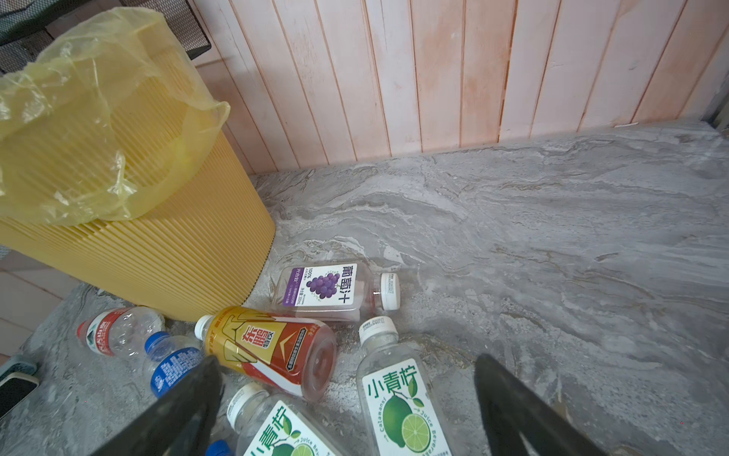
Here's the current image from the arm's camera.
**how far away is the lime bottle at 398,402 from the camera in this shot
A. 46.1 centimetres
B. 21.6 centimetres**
B

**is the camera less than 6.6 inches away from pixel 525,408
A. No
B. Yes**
B

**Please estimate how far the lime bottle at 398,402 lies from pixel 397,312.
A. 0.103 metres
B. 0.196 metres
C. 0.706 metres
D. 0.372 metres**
A

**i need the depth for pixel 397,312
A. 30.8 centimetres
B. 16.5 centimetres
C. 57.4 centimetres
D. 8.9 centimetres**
A

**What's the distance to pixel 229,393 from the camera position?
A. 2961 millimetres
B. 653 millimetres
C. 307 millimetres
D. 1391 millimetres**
C

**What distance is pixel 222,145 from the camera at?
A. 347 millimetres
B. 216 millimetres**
A

